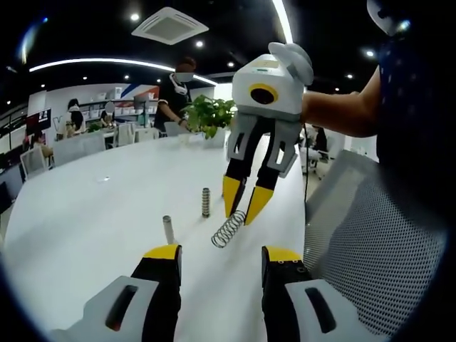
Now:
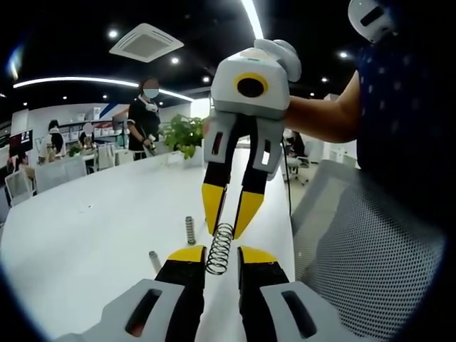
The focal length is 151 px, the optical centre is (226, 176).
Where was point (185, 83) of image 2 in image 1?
[209, 67]
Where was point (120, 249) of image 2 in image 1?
[133, 217]
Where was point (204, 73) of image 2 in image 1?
[229, 58]
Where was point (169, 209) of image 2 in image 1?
[187, 184]
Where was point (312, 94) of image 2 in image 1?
[337, 89]
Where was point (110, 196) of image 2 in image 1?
[128, 169]
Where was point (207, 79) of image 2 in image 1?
[232, 64]
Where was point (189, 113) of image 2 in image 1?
[212, 95]
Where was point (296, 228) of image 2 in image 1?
[310, 216]
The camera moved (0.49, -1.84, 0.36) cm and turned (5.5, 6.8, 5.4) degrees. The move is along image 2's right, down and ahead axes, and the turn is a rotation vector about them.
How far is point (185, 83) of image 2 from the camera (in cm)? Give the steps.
In image 1: (209, 67)
Lens distortion: too large to triangulate
Depth by eye ≈ 399.2 cm
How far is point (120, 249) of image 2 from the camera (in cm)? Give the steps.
In image 1: (133, 217)
Lens distortion: too large to triangulate
Depth by eye ≈ 21.4 cm
